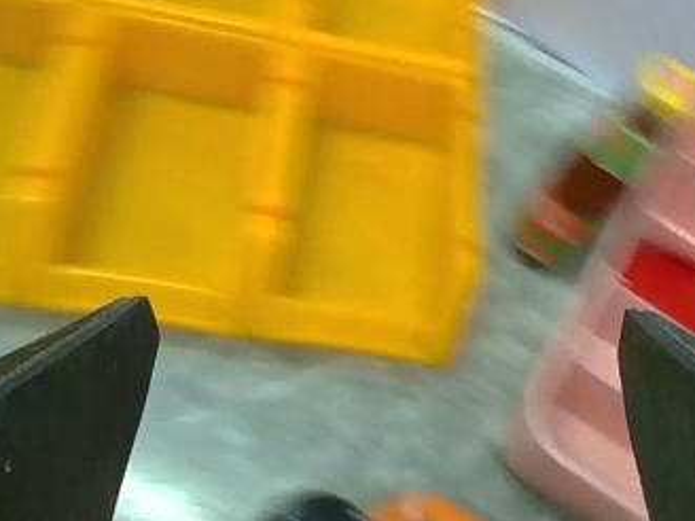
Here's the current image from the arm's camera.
**How far is the yellow tray near [183, 92] laterally from where the fingertips are, in mm?**
155 mm left

**How far must you still advance to be level with the yellow tray near [183, 92], in mm?**
335 mm

